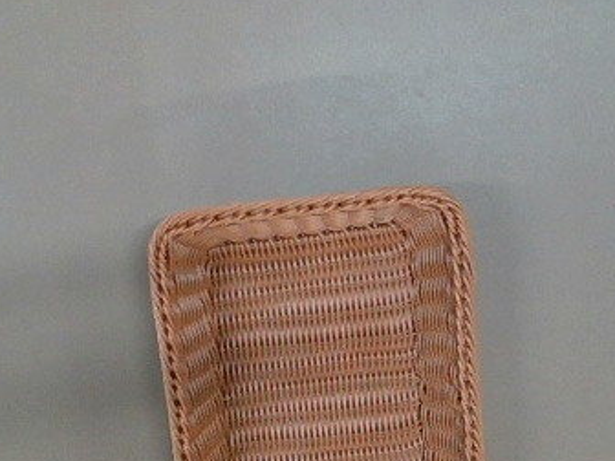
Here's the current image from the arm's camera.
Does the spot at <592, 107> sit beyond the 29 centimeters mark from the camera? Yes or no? Yes.
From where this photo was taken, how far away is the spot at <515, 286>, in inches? 23.6 inches from the camera.
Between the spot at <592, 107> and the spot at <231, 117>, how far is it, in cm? Roughly 29.5 centimeters in a straight line.
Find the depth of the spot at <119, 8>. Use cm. 57.3 centimeters or so.
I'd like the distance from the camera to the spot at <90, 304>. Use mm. Close to 598 millimeters.
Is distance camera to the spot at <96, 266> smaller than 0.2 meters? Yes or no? No.
